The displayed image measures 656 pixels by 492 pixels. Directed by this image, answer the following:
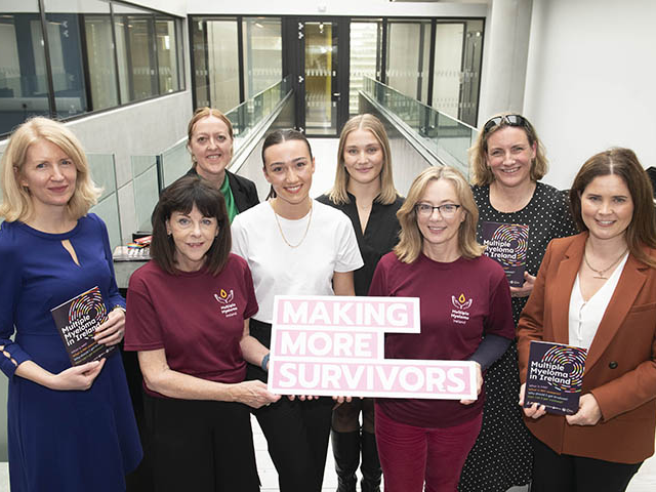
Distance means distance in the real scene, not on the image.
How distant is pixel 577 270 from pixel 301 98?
47.6 ft

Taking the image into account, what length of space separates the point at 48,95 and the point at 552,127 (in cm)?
790

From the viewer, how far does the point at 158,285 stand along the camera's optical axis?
1.92m

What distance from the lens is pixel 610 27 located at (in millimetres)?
7924

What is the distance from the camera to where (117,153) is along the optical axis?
9.39 m

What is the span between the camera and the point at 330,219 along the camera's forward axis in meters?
2.30

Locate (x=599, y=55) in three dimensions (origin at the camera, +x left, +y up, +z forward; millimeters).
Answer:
(-3948, 2768, 8236)

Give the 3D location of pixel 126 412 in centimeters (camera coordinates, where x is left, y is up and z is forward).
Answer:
(81, -67, 228)

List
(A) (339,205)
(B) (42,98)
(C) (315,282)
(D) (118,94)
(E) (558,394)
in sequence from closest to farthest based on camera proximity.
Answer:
1. (E) (558,394)
2. (C) (315,282)
3. (A) (339,205)
4. (B) (42,98)
5. (D) (118,94)

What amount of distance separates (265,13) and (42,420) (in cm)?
1446

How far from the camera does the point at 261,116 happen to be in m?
9.91

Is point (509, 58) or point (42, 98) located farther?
point (509, 58)

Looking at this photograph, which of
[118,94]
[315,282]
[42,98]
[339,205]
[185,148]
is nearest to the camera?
[315,282]

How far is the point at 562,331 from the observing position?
2.01 meters

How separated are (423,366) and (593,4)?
27.9 feet

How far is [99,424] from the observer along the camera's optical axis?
2.13 metres

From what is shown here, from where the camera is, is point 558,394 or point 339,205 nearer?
point 558,394

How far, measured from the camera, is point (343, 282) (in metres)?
2.33

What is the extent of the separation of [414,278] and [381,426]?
23.3 inches

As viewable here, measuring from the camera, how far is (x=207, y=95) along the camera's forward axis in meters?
15.4

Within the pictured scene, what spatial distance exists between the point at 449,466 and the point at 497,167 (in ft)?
4.10

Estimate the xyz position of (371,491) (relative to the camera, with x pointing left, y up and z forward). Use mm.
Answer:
(-214, -1206, 2784)
